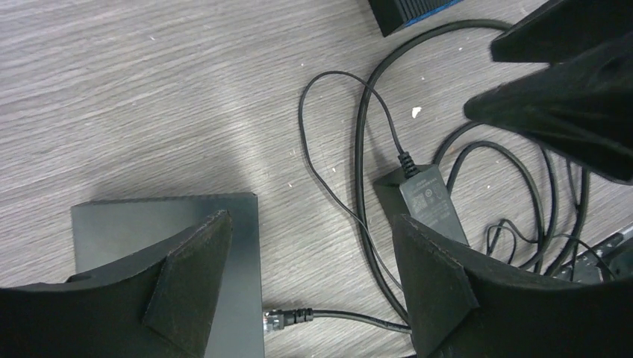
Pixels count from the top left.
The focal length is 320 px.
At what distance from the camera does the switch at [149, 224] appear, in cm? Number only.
18.1
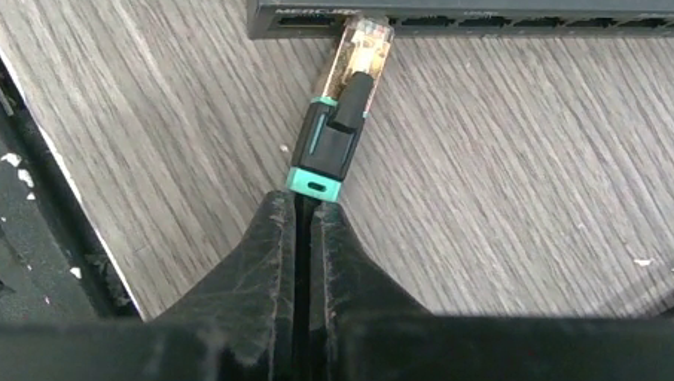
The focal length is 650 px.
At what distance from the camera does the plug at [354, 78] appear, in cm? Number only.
14.0
